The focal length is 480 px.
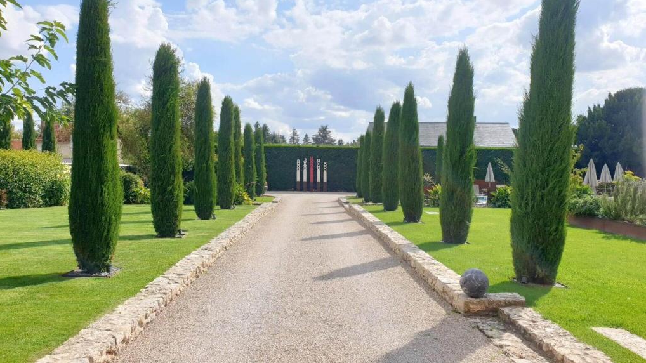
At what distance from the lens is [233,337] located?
4.53 meters

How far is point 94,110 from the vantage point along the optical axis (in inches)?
263

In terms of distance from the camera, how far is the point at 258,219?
15.5 meters

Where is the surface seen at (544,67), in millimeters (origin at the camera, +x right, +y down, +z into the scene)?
(2995, -1538, 6512)

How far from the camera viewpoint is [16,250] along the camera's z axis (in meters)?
8.50

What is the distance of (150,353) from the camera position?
4.17 m

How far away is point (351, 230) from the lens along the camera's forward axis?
43.9 ft

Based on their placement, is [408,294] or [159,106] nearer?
[408,294]

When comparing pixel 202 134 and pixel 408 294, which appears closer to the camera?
pixel 408 294

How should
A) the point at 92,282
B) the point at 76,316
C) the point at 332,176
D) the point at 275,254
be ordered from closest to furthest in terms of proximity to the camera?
1. the point at 76,316
2. the point at 92,282
3. the point at 275,254
4. the point at 332,176

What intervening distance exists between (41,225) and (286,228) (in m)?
6.36

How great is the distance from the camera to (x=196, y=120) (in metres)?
14.9

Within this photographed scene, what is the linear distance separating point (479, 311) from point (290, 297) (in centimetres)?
225

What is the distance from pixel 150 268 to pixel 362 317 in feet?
11.8

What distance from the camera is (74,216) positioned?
669 centimetres

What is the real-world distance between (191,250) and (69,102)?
17.5ft

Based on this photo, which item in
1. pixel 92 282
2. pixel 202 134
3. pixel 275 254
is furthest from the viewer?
pixel 202 134

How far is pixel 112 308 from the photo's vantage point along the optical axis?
5.11 metres

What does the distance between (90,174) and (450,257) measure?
19.5 feet

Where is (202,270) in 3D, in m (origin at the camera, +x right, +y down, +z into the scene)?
(-1.87, 1.37, 7.45)

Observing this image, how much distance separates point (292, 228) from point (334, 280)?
257 inches

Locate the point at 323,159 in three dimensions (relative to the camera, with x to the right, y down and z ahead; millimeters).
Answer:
(25, -1623, 35750)
